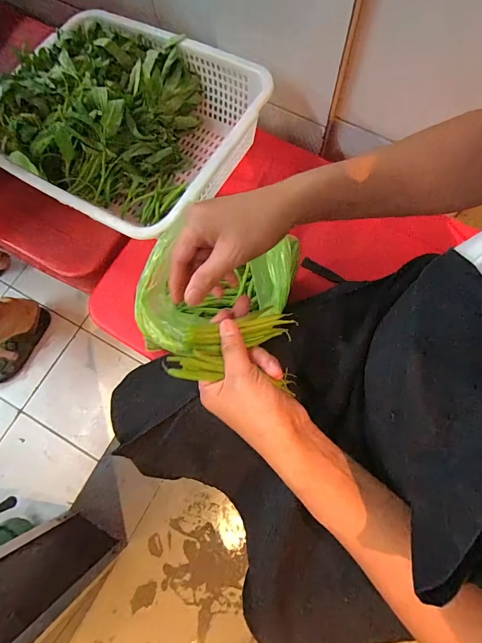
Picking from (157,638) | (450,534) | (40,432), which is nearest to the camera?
(450,534)

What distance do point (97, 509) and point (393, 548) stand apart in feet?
3.541

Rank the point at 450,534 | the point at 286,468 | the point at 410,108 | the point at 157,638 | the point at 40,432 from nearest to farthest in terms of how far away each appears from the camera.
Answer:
1. the point at 450,534
2. the point at 286,468
3. the point at 410,108
4. the point at 157,638
5. the point at 40,432

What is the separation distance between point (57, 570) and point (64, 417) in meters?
0.436

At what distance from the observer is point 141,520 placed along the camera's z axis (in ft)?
3.433

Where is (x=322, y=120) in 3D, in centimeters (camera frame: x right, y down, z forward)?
(15.2, -37.7, 61.0)

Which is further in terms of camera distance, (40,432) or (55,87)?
(40,432)

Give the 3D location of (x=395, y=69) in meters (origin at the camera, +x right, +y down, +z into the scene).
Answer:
(0.243, -0.396, 0.500)

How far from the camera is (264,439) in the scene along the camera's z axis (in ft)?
0.999

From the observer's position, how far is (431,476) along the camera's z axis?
0.239 meters

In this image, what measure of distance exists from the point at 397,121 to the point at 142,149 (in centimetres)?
45.5

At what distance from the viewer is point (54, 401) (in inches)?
45.85

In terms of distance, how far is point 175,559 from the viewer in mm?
1025

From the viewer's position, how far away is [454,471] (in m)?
0.223

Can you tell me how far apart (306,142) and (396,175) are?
40.3 cm

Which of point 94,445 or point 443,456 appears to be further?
point 94,445

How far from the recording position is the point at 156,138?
591 millimetres

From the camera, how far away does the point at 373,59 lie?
49.1 centimetres

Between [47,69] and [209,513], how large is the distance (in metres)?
1.126

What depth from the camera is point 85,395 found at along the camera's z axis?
117.7cm

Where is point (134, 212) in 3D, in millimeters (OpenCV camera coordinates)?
(-196, -204, 634)

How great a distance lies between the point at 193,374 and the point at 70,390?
3.339 feet

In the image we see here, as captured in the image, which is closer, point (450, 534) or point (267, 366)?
point (450, 534)
